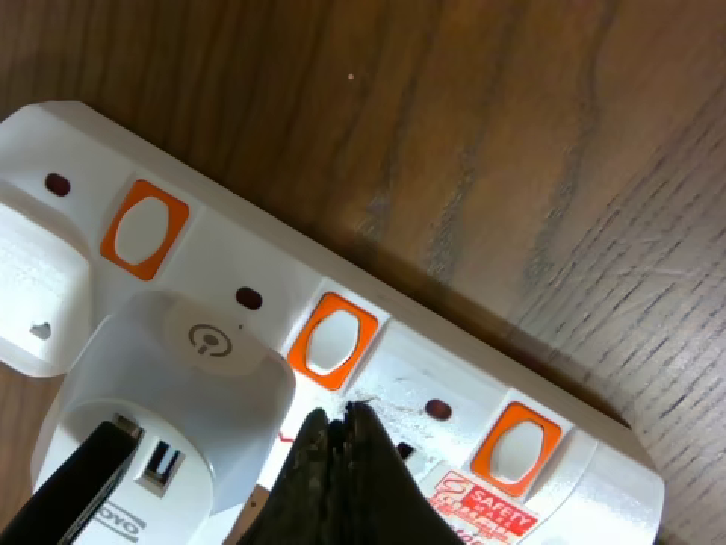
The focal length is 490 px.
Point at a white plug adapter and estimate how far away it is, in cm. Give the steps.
Pixel: (176, 373)
Edge pixels: (63, 388), (256, 478)
Apparent size = √((256 - 63)² + (478 - 388)²) = 213 px
True size ≈ 4.4 cm
Distance from the camera = focal length × true size / apparent size = 490 × 4.4 / 213 = 10.1 cm
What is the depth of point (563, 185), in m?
0.12
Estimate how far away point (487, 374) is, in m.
0.12
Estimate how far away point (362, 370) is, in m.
0.12
